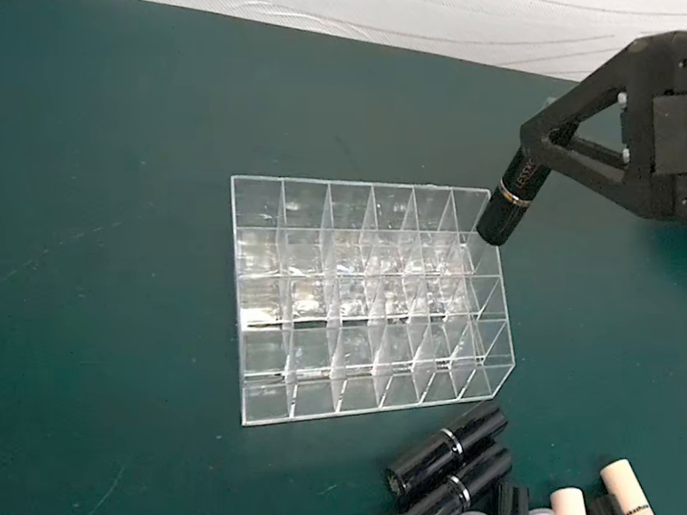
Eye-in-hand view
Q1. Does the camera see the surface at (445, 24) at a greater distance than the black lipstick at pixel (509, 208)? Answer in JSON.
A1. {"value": true}

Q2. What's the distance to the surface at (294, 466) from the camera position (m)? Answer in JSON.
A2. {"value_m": 0.311}

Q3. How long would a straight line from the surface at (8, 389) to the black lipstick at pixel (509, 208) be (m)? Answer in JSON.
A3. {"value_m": 0.248}

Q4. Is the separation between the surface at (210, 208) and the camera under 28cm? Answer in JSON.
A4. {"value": false}

